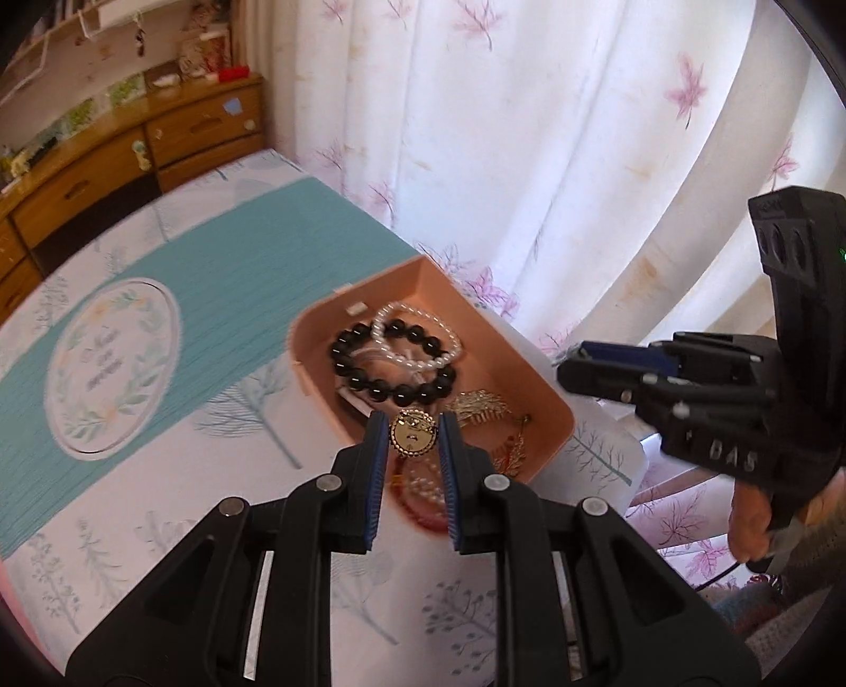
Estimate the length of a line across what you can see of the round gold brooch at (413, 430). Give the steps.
Actual span ≈ 1.9 cm
Endpoints: (413, 409), (413, 457)
Span in pixels = 457 - 409 = 48 px
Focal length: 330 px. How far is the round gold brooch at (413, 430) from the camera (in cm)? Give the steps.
Depth = focal length * actual span / span in pixels = 330 * 1.9 / 48 = 13.1 cm
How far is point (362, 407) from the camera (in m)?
0.20
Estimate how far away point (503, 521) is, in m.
0.07
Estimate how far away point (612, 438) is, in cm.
23.8
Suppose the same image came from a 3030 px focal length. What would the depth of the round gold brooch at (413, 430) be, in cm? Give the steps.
Depth = focal length * actual span / span in pixels = 3030 * 1.9 / 48 = 119.9 cm
